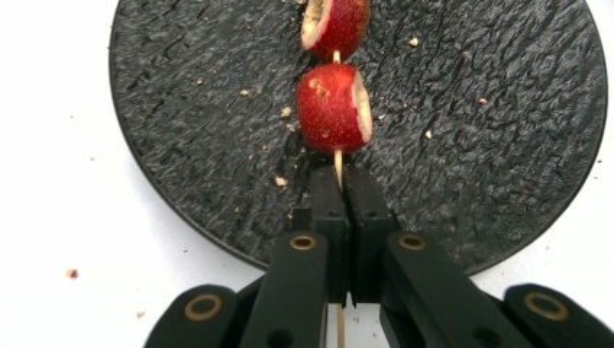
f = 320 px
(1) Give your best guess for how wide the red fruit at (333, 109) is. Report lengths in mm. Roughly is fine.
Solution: 22
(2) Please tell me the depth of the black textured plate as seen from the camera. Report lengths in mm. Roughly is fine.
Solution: 124
